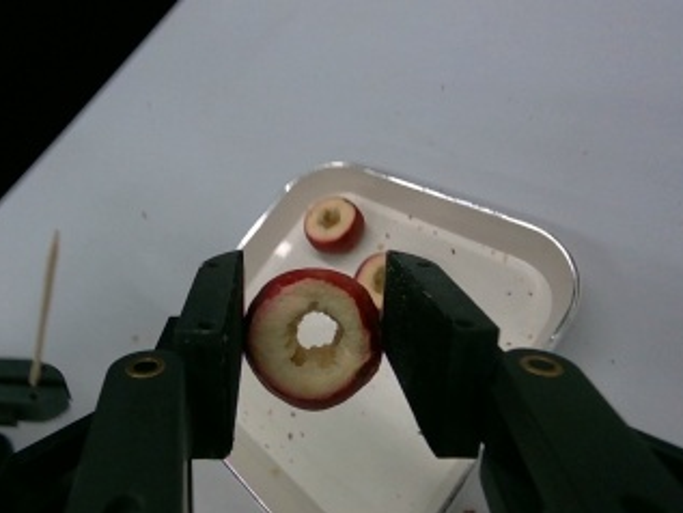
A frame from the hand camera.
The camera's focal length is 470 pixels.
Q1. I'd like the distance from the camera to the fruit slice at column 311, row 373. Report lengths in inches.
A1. About 3.2 in

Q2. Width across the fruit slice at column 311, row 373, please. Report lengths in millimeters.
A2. About 23 mm

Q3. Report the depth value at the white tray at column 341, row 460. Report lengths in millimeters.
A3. About 189 mm

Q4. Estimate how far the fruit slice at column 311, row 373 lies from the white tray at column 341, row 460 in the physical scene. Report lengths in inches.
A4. About 4.9 in

